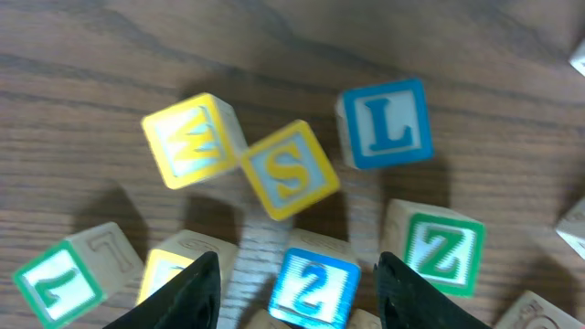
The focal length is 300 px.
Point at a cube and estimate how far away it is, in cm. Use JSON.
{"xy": [192, 131], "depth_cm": 11.6}
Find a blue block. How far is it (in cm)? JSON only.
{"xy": [382, 113], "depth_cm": 11.2}
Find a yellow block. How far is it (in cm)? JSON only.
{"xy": [287, 168], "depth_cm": 11.4}
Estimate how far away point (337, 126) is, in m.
0.144
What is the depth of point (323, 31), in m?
0.142
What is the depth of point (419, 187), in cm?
14.3
